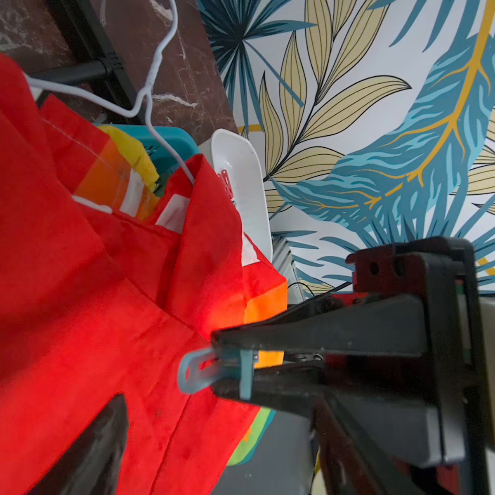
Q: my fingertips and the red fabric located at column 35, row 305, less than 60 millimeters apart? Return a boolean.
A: False
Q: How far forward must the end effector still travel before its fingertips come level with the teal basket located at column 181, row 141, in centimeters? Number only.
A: 28.5
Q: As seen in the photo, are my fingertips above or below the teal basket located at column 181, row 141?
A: Below
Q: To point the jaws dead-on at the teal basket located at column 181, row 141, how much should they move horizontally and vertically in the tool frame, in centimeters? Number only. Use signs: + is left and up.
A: +4.6, +4.3
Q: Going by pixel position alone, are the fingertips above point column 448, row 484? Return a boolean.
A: True
